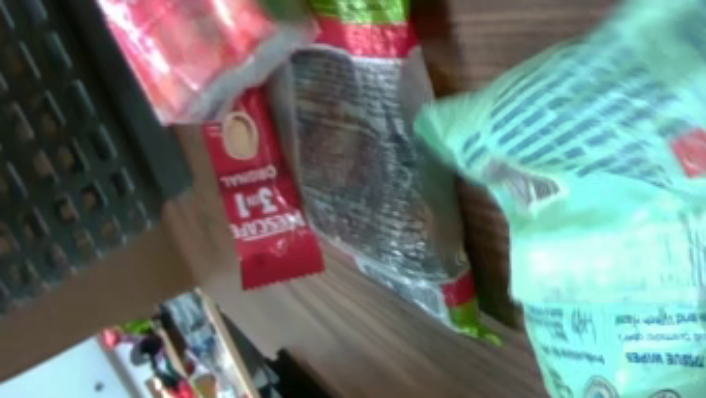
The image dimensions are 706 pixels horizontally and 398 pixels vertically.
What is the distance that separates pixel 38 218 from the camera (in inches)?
20.57

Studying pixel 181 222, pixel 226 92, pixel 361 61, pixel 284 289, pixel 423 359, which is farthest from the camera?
pixel 181 222

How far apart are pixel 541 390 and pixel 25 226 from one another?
17.03 inches

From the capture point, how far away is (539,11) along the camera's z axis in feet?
0.43

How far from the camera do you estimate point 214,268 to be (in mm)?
734

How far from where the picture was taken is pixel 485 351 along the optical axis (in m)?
0.23

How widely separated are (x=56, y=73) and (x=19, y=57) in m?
0.03

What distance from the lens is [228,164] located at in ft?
0.79

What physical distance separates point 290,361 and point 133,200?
0.18 meters

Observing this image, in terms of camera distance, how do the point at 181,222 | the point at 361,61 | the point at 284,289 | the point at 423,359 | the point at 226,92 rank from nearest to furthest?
the point at 361,61, the point at 226,92, the point at 423,359, the point at 284,289, the point at 181,222

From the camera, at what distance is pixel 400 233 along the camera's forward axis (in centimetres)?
19.1

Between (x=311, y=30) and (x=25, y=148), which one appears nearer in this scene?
(x=311, y=30)

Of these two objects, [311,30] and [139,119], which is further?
[139,119]

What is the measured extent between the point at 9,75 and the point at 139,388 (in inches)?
80.99

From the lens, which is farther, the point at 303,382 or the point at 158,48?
the point at 303,382

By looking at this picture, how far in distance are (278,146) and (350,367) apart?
0.21 meters

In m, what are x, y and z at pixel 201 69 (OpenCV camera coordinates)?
(-0.040, -0.035, 0.191)

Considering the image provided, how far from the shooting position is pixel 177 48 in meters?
0.19

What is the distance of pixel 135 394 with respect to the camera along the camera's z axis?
2.40m

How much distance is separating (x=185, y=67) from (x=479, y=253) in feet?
0.32

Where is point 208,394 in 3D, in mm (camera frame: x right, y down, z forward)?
(-438, 606, 2136)

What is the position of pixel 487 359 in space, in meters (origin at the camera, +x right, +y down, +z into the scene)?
(0.047, 0.056, 0.227)

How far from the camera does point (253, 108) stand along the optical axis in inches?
8.97
